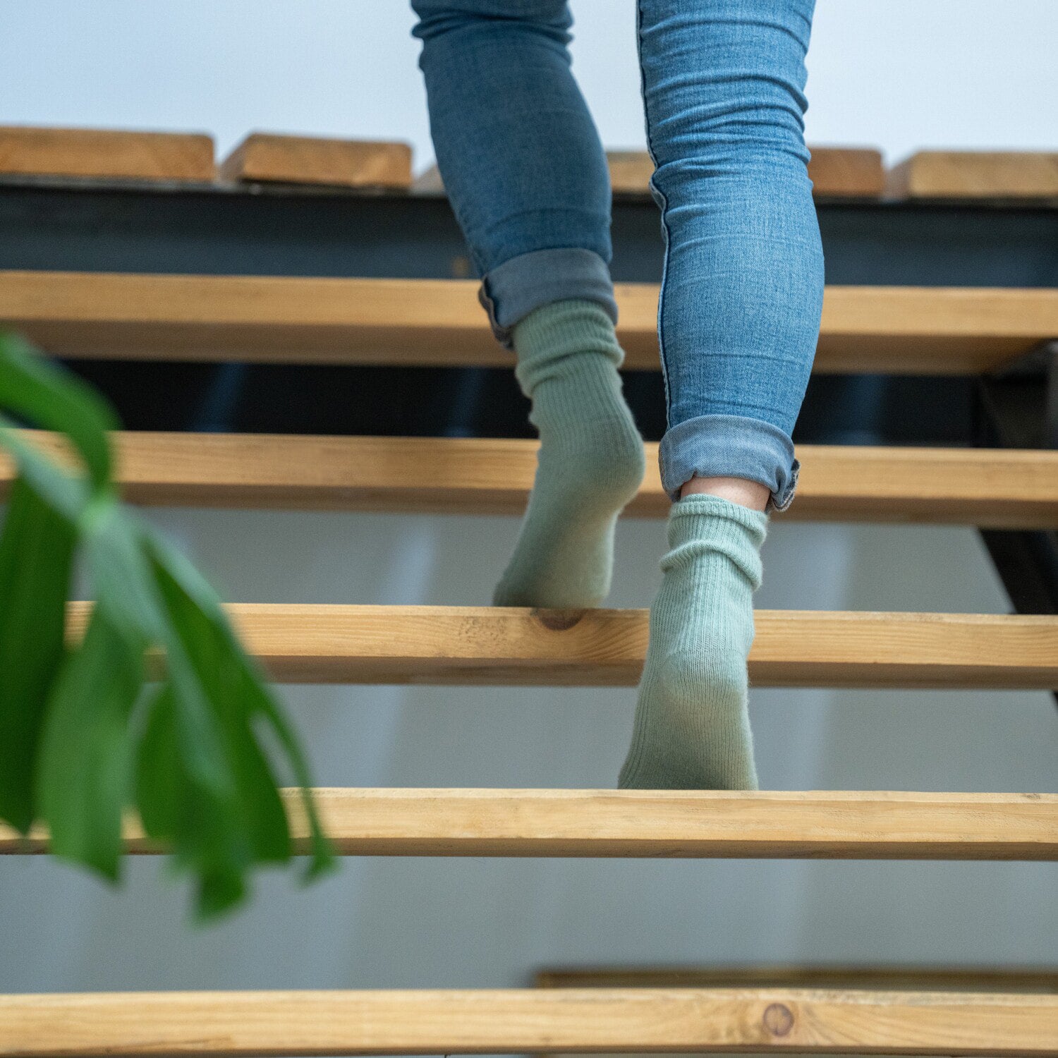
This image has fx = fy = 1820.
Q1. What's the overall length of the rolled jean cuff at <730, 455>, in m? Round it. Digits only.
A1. 0.1

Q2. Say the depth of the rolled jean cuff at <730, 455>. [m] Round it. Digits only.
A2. 1.4

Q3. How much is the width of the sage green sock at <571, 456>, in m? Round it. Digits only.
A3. 0.1

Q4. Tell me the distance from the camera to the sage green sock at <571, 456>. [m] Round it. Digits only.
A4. 1.6

